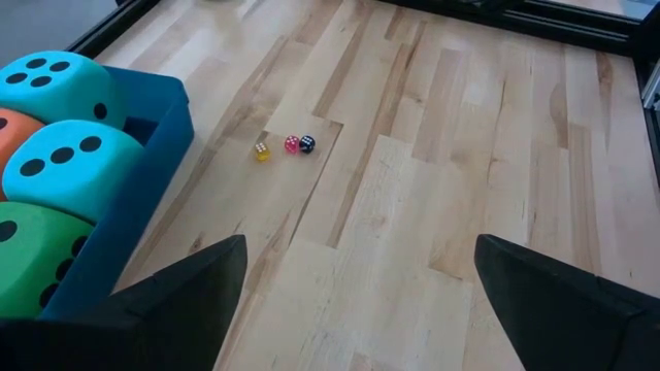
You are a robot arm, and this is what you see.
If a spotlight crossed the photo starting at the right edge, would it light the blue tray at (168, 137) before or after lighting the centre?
after
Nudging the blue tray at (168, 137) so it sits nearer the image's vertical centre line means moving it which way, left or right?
right
